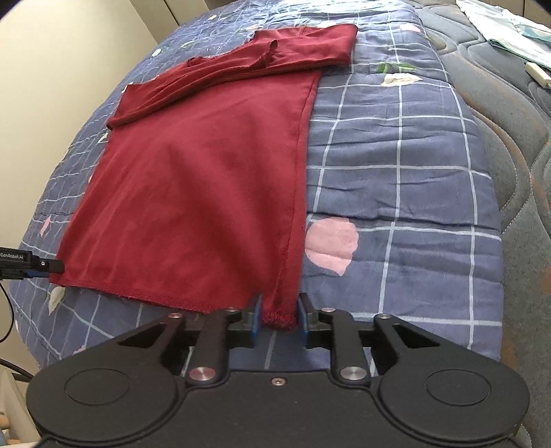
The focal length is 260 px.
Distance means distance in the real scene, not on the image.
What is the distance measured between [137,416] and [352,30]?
48.9cm

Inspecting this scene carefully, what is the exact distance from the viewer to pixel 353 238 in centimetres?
19.3

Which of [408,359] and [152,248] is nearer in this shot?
[408,359]

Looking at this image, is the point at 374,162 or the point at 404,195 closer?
the point at 404,195

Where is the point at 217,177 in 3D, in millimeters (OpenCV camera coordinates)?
(-61, -59, 243)

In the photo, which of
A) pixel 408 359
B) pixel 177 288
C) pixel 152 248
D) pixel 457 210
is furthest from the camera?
pixel 152 248

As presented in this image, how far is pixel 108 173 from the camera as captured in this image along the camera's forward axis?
340mm

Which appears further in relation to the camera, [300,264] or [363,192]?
[363,192]

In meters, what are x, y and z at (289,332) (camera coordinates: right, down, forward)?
(0.006, 0.064, 0.166)

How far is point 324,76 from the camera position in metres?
0.296

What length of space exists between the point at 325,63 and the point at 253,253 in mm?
276

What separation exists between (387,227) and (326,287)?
0.066 meters

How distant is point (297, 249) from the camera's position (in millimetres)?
184

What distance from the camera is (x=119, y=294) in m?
0.222

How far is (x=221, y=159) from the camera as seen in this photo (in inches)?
10.03

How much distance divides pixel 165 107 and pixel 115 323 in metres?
0.377

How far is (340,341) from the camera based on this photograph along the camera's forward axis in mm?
73

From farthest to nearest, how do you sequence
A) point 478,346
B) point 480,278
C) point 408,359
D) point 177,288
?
point 177,288
point 480,278
point 478,346
point 408,359

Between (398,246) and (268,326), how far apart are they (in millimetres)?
111

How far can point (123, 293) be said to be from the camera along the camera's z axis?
0.222 m

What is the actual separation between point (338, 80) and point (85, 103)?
1.630 meters

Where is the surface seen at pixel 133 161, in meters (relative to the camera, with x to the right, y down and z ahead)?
(-0.225, -0.118, 0.339)

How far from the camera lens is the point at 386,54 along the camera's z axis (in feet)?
0.938
